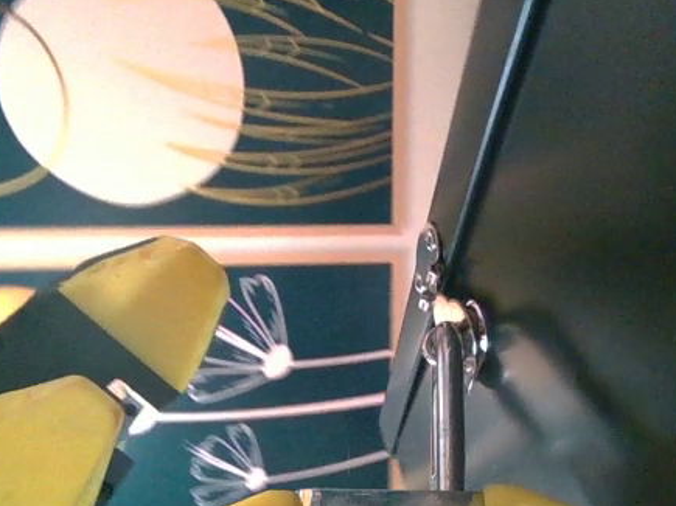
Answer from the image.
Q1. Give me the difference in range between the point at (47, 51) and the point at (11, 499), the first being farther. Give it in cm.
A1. About 53.0 cm

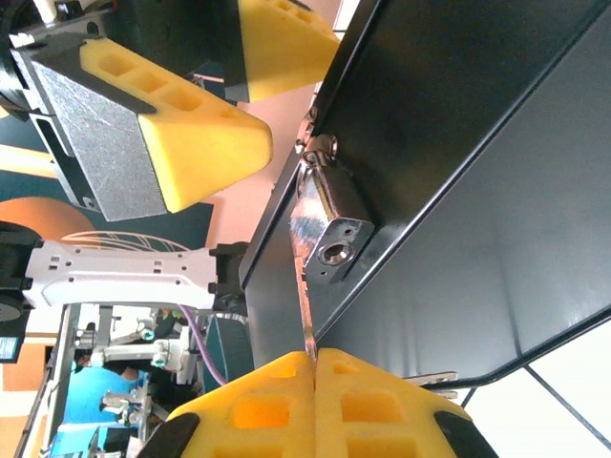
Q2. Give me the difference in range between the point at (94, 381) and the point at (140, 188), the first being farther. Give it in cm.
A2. About 292.3 cm

